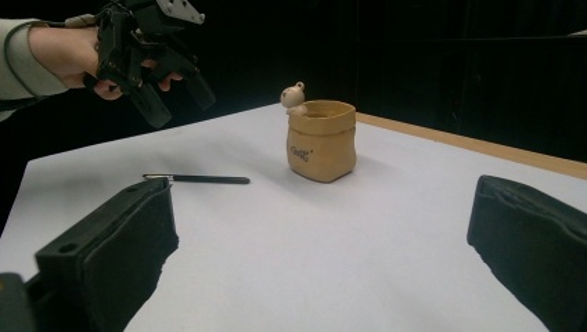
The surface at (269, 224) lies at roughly 27 cm from the camera.
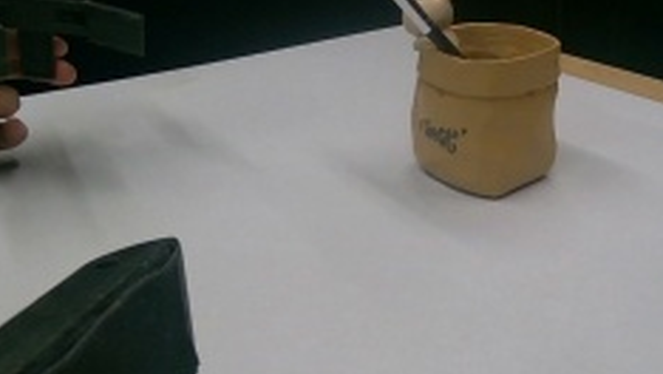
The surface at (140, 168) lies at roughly 41 cm from the camera.
